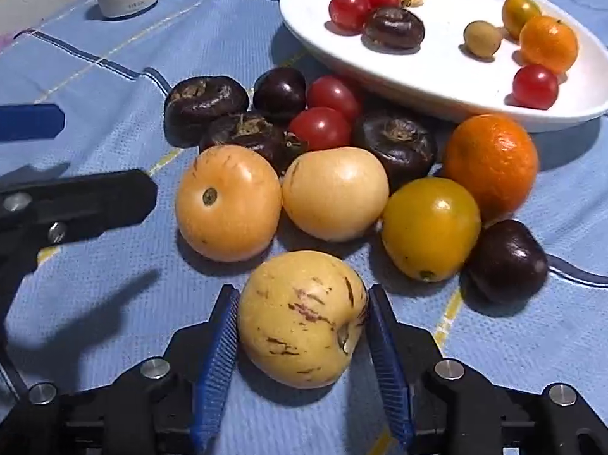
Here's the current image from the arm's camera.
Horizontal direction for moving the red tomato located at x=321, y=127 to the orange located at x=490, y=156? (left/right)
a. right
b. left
a. right
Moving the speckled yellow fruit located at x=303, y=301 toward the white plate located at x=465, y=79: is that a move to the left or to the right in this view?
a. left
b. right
b. right
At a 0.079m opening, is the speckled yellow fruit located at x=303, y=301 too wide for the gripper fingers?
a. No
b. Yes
a. No
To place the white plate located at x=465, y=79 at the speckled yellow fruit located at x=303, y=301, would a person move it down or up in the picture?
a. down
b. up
a. down
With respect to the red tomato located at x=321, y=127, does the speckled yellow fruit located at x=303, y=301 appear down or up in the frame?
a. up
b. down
b. down
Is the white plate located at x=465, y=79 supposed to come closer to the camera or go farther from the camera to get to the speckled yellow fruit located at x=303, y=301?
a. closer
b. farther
a. closer
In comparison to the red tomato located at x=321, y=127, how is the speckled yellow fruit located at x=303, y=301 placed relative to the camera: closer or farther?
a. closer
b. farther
a. closer
